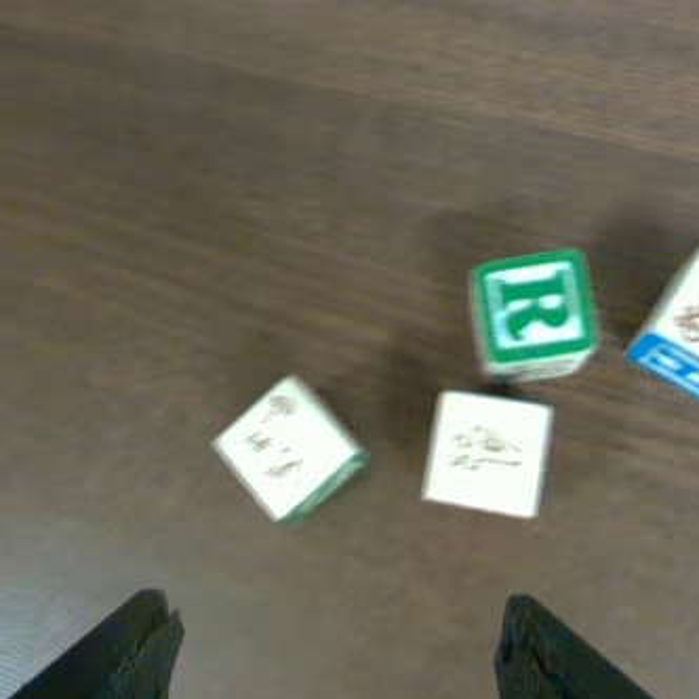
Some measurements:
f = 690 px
If the plain pale cube seen at (491, 455) were stacked directly on top of the tilted cube seen at (291, 447), which way would the plain pale cube seen at (491, 455) have to shift sideways in the image: left or right? Answer in JSON. Answer: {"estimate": "left"}
If this image were rotated 180 degrees, on which side of the plain pale cube seen at (491, 455) would the tilted cube seen at (291, 447) be, right or left? Answer in JSON. Answer: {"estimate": "right"}
